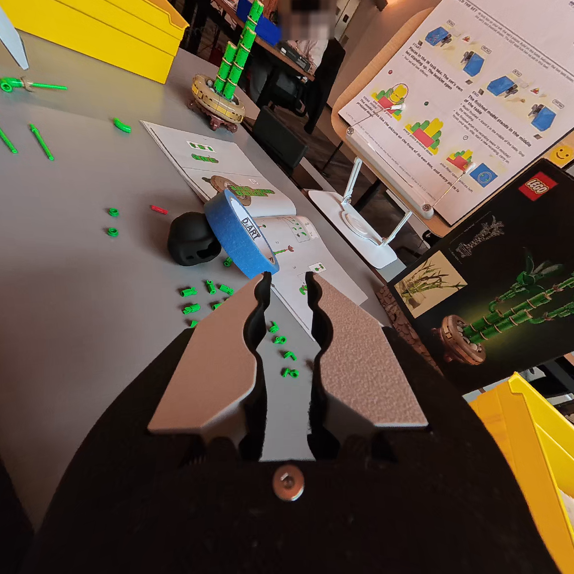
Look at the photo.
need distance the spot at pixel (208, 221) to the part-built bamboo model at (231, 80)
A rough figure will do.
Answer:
approx. 0.37 m
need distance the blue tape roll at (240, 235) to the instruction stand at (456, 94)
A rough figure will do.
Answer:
approx. 0.44 m
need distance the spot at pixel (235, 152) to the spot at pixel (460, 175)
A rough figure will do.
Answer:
approx. 0.38 m
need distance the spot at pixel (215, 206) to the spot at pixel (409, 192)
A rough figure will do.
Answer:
approx. 0.33 m
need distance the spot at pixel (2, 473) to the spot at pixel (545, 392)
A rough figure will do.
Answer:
approx. 2.56 m
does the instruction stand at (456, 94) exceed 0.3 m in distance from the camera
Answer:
yep
